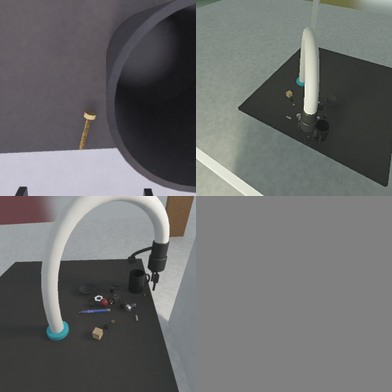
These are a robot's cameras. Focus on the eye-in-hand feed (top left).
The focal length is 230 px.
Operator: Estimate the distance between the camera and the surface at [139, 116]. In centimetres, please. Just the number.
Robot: 15.1
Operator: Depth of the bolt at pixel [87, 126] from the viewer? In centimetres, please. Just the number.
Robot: 19.1
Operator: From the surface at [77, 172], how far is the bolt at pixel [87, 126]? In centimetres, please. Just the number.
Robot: 56.1
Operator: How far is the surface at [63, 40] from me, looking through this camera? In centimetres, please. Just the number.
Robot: 17.7
